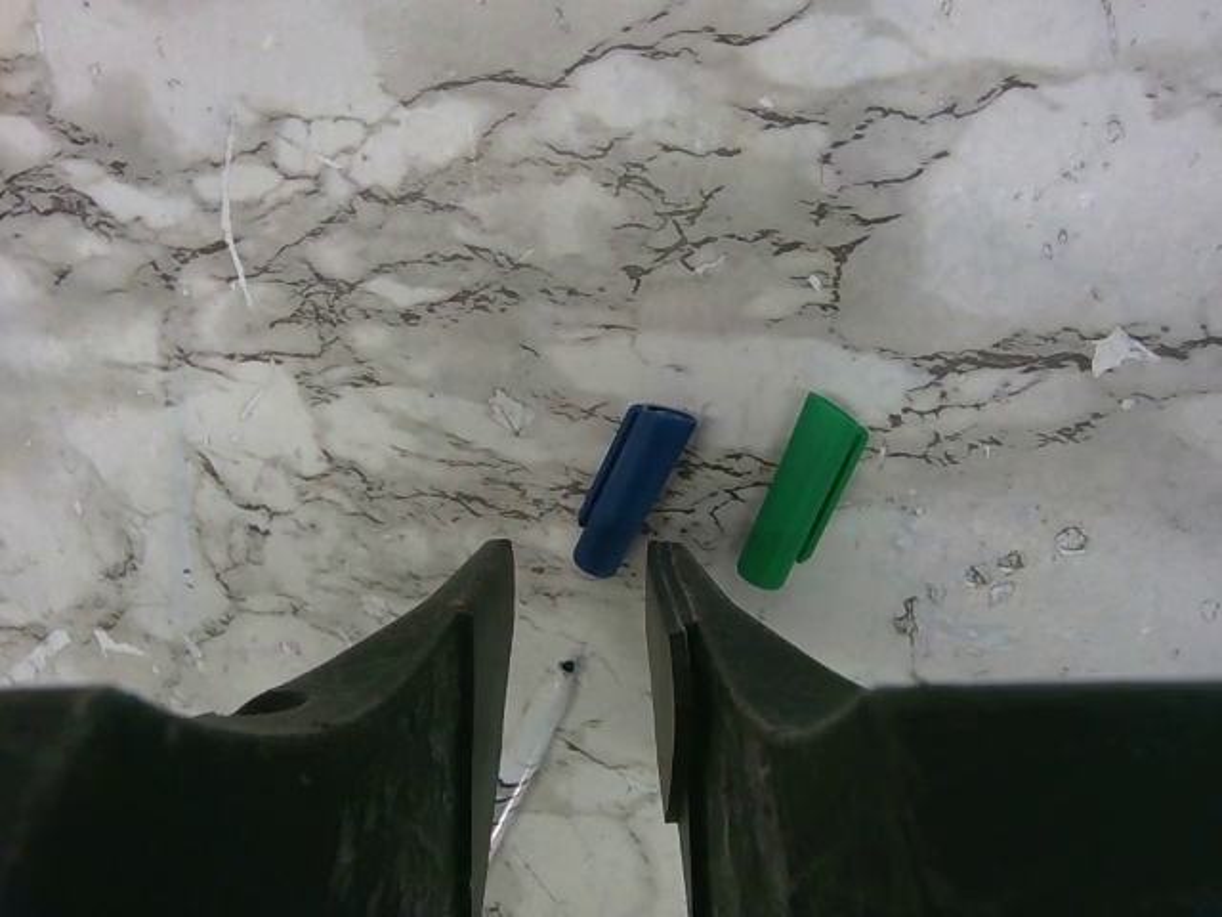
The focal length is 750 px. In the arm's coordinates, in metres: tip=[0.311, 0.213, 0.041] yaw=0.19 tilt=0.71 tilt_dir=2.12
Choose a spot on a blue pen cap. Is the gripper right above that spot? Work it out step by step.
Blue pen cap: at (652, 440)
Where the gripper would land: (603, 529)
Offset right in the image ≈ 0.011 m
Offset up in the image ≈ 0.020 m
Image right, in the arm's axes = (cos(yaw), sin(yaw)) = (cos(0.19), sin(0.19)) = (0.982, 0.189)
Image up, in the arm's axes = (-sin(yaw), cos(yaw)) = (-0.189, 0.982)
Move = offset right × image right + offset up × image up = 0.011 × (0.982, 0.189) + 0.020 × (-0.189, 0.982) = (0.007, 0.022) m
Target = tip + move = (0.311, 0.213) + (0.007, 0.022) = (0.318, 0.235) m
Length of the move = √(0.007² + 0.022²) = 0.023 m
Lined up (within 0.02 m)? 0.023 ≥ 0.02, so no
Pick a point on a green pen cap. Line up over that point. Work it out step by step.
Green pen cap: at (825, 447)
Where the gripper would land: (603, 529)
Offset right in the image ≈ 0.046 m
Offset up in the image ≈ 0.021 m
Image right, in the arm's axes = (cos(yaw), sin(yaw)) = (cos(0.19), sin(0.19)) = (0.982, 0.189)
Image up, in the arm's axes = (-sin(yaw), cos(yaw)) = (-0.189, 0.982)
Move = offset right × image right + offset up × image up = 0.046 × (0.982, 0.189) + 0.021 × (-0.189, 0.982) = (0.041, 0.029) m
Target = tip + move = (0.311, 0.213) + (0.041, 0.029) = (0.352, 0.242) m
Length of the move = √(0.041² + 0.029²) = 0.050 m
Already lined up (within 0.02 m)? 0.050 ≥ 0.02, so no
